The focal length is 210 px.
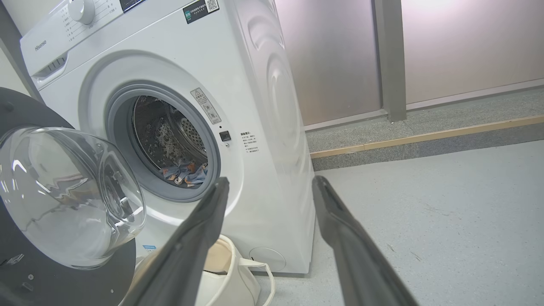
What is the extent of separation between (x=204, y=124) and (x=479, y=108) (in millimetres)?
1345

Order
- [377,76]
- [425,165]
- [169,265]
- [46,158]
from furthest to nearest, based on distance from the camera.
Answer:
[377,76] → [425,165] → [46,158] → [169,265]

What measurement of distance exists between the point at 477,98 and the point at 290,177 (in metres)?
1.252

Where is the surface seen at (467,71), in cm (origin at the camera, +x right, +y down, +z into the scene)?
(103.1, -41.9, 105.2)

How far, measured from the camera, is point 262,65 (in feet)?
1.514

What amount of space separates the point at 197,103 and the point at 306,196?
1.457 ft

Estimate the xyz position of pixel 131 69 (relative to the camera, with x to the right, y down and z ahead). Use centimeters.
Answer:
(-31.0, -18.2, 45.7)

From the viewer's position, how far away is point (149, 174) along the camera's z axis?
0.647 m

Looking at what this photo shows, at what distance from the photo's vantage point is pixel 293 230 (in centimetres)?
52.8

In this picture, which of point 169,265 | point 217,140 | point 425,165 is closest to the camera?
point 169,265

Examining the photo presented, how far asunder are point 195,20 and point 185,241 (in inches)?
16.06

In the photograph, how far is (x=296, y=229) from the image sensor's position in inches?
21.38

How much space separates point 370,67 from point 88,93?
49.67 inches

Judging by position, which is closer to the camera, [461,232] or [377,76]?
[461,232]

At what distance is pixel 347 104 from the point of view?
128.6cm

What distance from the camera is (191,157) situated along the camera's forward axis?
74.4cm

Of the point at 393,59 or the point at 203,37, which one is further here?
the point at 393,59

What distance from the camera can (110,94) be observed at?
50.5 cm

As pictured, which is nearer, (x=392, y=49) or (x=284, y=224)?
(x=284, y=224)

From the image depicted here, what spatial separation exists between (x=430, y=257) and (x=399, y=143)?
0.586 metres

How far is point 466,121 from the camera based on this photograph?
949 millimetres

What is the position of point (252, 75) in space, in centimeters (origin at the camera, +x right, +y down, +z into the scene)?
(-3.7, -15.1, 41.2)

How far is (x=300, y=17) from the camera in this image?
3.736 ft
